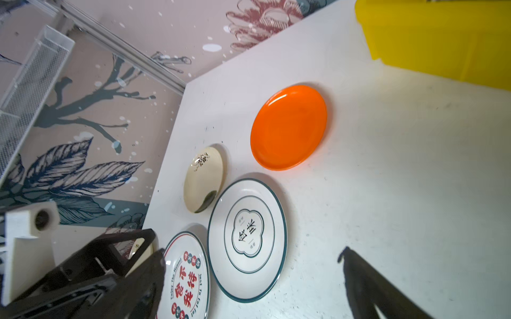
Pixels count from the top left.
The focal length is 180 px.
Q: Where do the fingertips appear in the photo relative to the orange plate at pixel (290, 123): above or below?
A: In the photo, the fingertips are below the orange plate at pixel (290, 123).
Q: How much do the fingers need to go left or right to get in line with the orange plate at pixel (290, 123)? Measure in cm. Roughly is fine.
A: The lateral move that lines the hand up with the orange plate at pixel (290, 123) is 6 cm right.
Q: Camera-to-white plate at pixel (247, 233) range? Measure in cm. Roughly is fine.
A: The z-distance from the camera to the white plate at pixel (247, 233) is 32 cm.
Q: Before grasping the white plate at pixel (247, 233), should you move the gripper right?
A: no
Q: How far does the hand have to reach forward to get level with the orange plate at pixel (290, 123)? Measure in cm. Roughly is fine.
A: The approach depth from the fingertips to the orange plate at pixel (290, 123) is about 26 cm.
